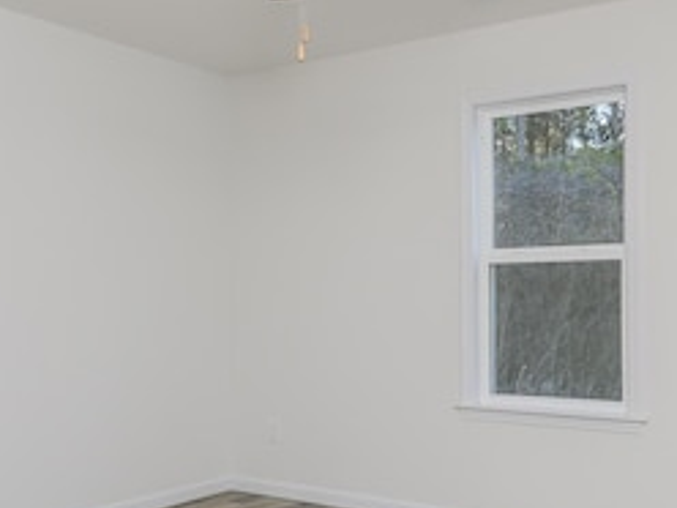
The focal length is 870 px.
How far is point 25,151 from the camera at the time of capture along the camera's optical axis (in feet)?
14.5

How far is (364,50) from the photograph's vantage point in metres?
4.91

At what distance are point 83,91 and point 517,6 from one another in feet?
7.21

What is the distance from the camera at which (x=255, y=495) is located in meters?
5.17

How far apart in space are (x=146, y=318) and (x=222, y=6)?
172 centimetres

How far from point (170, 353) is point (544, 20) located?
2.67 metres

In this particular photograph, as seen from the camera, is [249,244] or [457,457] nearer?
[457,457]

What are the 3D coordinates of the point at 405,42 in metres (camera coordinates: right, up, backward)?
(0.36, 1.07, -4.75)

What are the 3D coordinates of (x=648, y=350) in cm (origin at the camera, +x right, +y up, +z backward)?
(140, -44, -386)

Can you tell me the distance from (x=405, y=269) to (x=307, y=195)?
0.80m

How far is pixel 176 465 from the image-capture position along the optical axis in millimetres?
5027

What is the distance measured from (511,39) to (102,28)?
2.01 metres

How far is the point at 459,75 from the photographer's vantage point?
455 centimetres

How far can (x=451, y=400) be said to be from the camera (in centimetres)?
447

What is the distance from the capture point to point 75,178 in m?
4.63

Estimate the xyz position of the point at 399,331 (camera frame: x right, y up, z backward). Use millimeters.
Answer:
(337, -430, -4699)

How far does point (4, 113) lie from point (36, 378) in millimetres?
1257

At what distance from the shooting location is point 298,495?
5.03 m

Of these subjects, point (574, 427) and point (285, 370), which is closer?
point (574, 427)

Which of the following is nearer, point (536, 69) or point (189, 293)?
point (536, 69)

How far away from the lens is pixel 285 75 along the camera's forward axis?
17.3 feet
